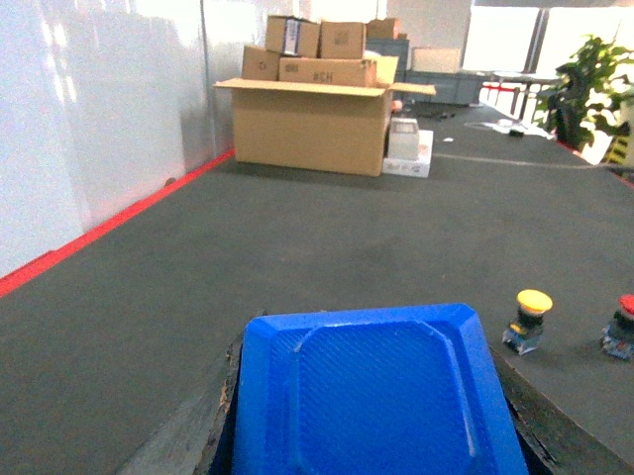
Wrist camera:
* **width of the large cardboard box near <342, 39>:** 124 mm.
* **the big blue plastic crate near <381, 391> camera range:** 69 mm.
